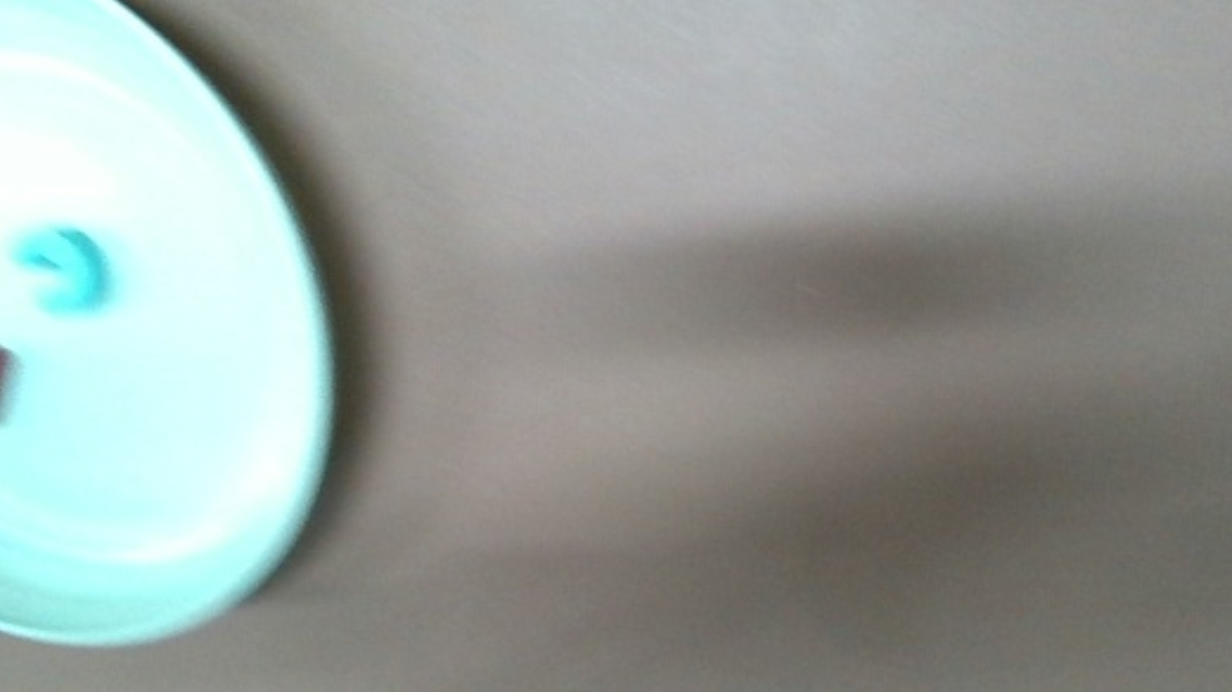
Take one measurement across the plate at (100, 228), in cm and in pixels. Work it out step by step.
Real span ≈ 18.0 cm
Edge pixels: (116, 3), (116, 643)
Span in the image = 643 − 3 = 640 px
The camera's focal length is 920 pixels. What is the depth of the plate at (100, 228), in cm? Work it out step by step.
Distance from the camera = focal length × real span / span in the image = 920 × 18.0 / 640 = 25.9 cm
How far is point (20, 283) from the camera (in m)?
0.265
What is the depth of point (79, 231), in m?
0.257
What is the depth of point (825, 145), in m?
0.228
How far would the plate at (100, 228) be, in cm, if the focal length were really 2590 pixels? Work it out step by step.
Distance from the camera = focal length × real span / span in the image = 2590 × 18.0 / 640 = 72.8 cm
